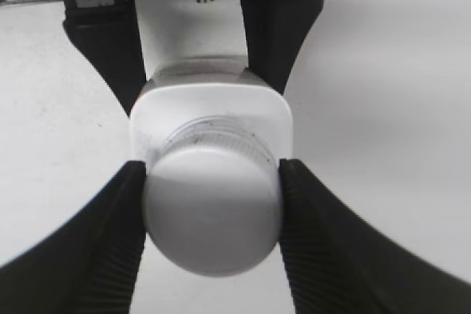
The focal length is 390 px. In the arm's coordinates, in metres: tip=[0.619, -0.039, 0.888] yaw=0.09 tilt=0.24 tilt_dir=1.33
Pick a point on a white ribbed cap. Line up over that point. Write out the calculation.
White ribbed cap: at (211, 207)
Spot straight below the gripper: (213, 190)
Offset right in the picture ≈ -0.002 m
Offset up in the picture ≈ 0.007 m, after correcting for the viewing angle (in raw pixels, the point is below the landing spot)
Picture right, in the arm's axes = (cos(yaw), sin(yaw)) = (cos(0.09), sin(0.09)) = (0.996, 0.090)
Picture up, in the arm's axes = (-sin(yaw), cos(yaw)) = (-0.090, 0.996)
Move = offset right * picture right + offset up * picture up = -0.002 * (0.996, 0.090) + 0.007 * (-0.090, 0.996) = (-0.003, 0.007) m
Target = tip + move = (0.619, -0.039) + (-0.003, 0.007) = (0.616, -0.032) m
Length of the move = sqrt((-0.003)^2 + 0.007^2) = 0.008 m
Lined up before the move (within 0.02 m)? 0.008 < 0.02, so yes
